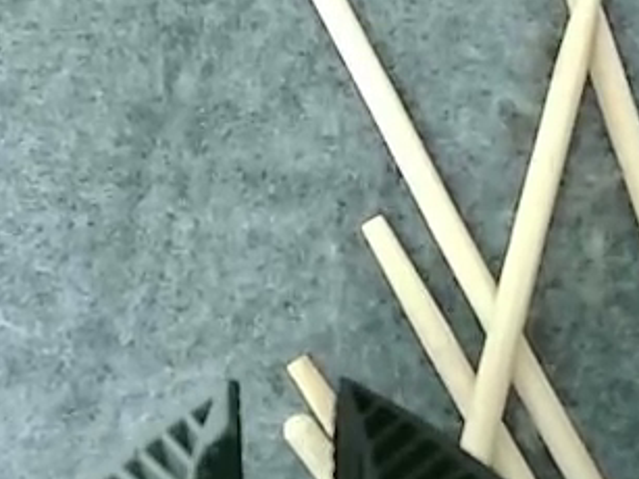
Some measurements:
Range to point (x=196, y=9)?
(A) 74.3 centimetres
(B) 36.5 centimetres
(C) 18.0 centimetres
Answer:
C
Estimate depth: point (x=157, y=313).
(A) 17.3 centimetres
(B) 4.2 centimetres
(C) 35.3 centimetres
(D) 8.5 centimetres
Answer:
A
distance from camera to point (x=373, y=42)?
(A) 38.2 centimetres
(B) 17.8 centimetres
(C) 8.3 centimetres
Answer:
B
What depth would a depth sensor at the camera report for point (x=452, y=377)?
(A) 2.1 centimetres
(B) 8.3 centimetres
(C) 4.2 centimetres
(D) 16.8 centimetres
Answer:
D
